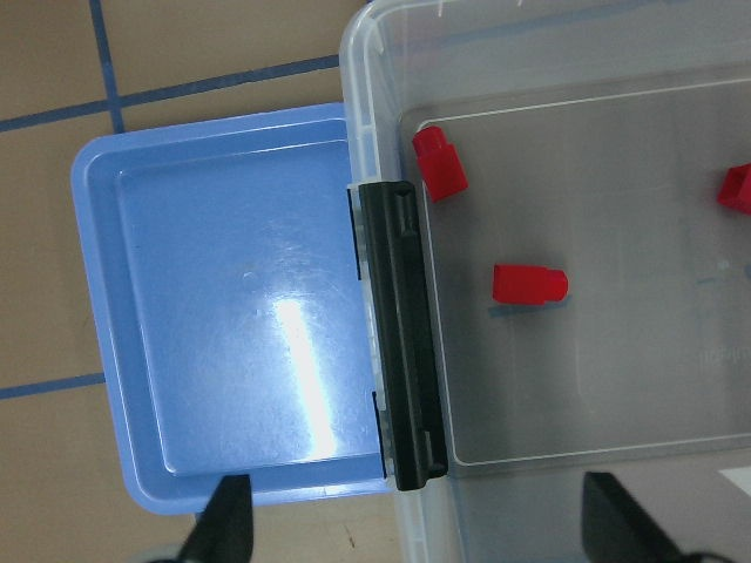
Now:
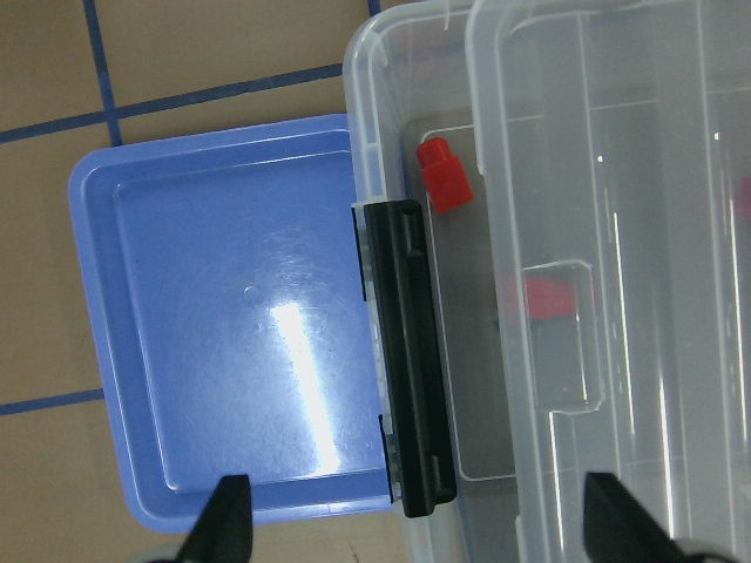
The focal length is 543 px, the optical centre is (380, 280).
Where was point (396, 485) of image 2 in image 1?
[389, 460]
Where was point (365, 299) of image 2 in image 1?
[360, 279]
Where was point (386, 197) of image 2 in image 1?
[380, 178]
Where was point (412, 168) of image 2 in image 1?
[408, 157]
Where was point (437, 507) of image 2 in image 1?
[429, 481]
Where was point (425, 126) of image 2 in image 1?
[421, 115]
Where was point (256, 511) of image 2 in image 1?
[254, 496]
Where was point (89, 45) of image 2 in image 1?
[93, 35]
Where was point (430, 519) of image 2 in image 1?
[422, 492]
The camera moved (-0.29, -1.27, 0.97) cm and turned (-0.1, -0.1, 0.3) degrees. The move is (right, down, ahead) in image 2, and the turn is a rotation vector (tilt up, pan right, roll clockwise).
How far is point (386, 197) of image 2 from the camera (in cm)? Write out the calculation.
In image 1: (380, 178)
Lens distortion: small
Without the rotation = (380, 178) rotated by (0.1, 0.1, -0.3) degrees = (380, 177)
Shift in y = 177 - 197 = -20 px
Pixels from centre = 177 - 280 = -103 px
Depth = (focal length · move down - pixels from centre · move ahead) / shift = (543 · (-1.27) - (-103) · 0.97) / (-20) = (-689.61 - (-99.91)) / (-20) = -589.7 / (-20) = 29.5 cm
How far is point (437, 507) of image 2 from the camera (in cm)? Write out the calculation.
In image 1: (429, 481)
Lens distortion: small
Without the rotation = (429, 481) rotated by (0.1, 0.1, -0.3) degrees = (431, 480)
Shift in y = 480 - 507 = -27 px
Pixels from centre = 480 - 280 = 200 px
Depth = (focal length · move down - pixels from centre · move ahead) / shift = (543 · (-1.27) - 200 · 0.97) / (-27) = (-689.61 - 194) / (-27) = -883.61 / (-27) = 32.7 cm
